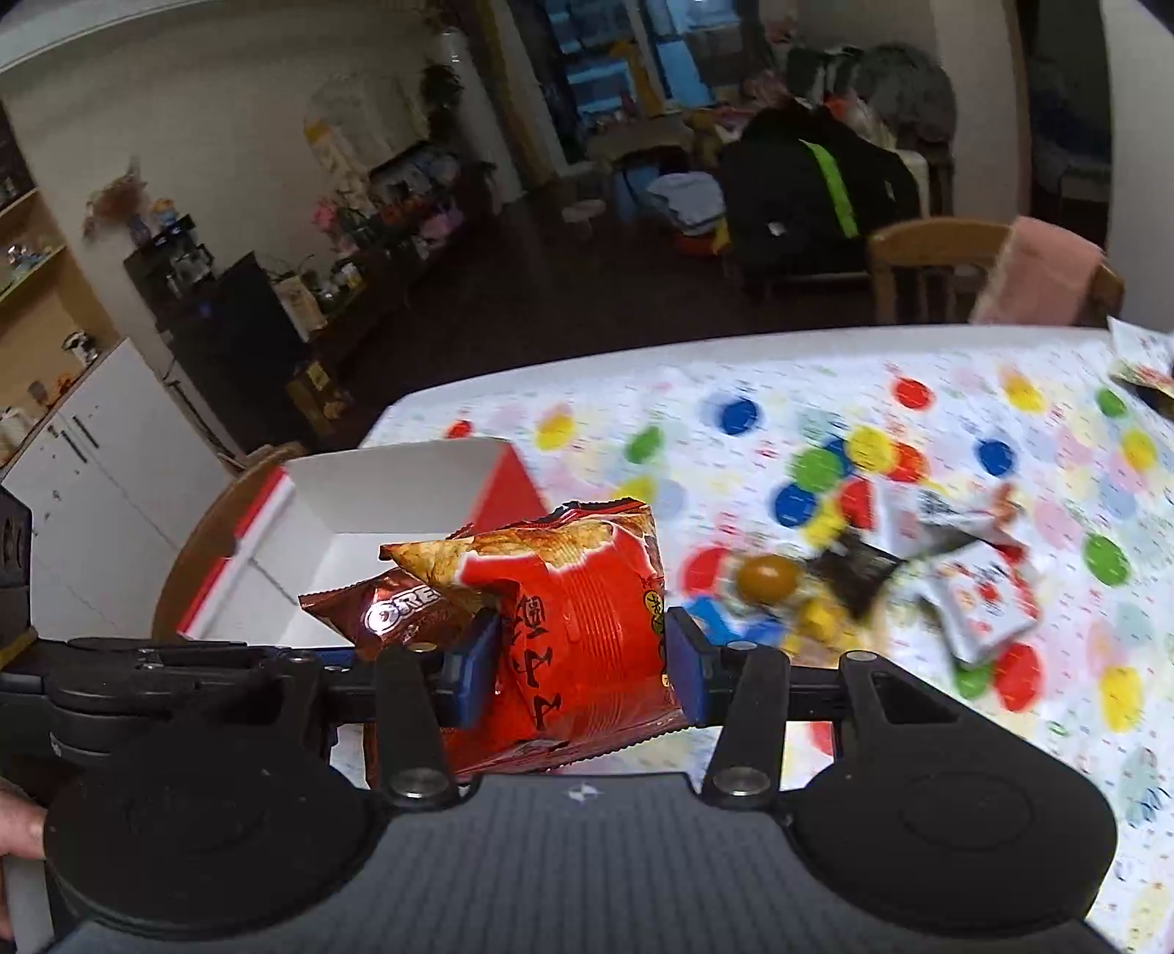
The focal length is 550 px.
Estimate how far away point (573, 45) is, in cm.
349.1
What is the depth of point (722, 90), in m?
3.470
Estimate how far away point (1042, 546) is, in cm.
30.0
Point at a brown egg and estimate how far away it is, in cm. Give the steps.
Location: (764, 581)
Edges: (760, 605), (773, 554)
Span in the image = sqrt((773 - 760)**2 + (605 - 554)**2) = 53 px
Actual span ~ 3.5 cm
Distance = focal length * actual span / span in the image = 550 * 3.5 / 53 = 36.3 cm
